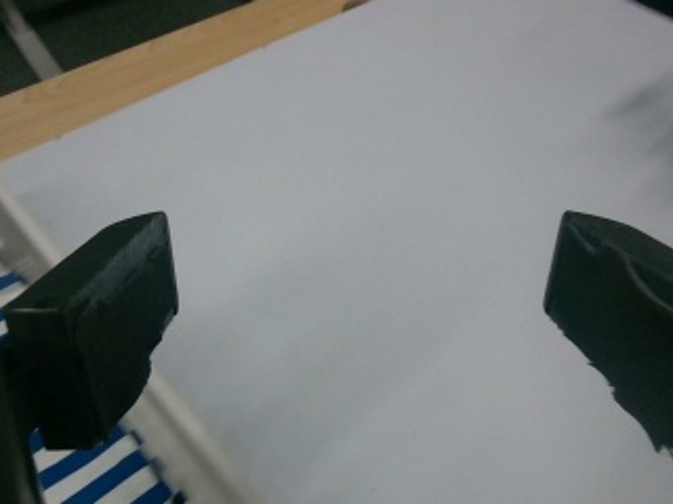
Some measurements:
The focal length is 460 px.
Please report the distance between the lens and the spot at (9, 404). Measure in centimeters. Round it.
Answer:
Around 5 cm
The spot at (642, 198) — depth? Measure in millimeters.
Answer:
Around 364 mm
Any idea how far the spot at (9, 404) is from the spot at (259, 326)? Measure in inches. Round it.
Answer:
Around 9 in
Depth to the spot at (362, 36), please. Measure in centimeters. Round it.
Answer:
Around 46 cm
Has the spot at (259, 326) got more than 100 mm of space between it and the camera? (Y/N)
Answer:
Y
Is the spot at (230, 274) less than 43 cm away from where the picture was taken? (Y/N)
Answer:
Y
